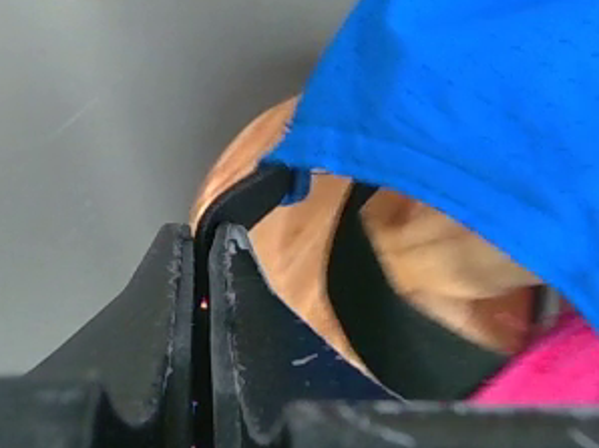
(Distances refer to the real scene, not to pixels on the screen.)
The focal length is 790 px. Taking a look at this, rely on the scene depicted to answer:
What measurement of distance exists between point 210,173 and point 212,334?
0.245 metres

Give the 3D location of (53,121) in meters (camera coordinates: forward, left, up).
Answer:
(0.319, 0.104, 0.043)

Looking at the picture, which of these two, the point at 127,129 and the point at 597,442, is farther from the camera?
the point at 127,129

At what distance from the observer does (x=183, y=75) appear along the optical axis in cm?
34.3

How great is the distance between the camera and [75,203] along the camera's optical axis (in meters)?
0.318

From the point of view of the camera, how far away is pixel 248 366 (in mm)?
83

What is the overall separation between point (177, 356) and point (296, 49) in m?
0.295

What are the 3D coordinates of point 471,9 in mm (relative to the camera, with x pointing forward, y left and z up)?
(155, -33, 42)

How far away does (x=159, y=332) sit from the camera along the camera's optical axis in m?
0.093

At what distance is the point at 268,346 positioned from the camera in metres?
0.090

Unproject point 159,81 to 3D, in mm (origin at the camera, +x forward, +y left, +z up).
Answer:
(339, 62, 63)

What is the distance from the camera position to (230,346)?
9.0 cm

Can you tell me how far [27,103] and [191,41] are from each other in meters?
0.079

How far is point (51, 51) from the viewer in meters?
0.323

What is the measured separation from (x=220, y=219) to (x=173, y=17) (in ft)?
0.749

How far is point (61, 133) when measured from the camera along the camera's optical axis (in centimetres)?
32.0

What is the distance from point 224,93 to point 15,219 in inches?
4.23

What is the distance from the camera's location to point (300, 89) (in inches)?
14.26

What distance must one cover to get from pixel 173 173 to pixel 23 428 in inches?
12.09
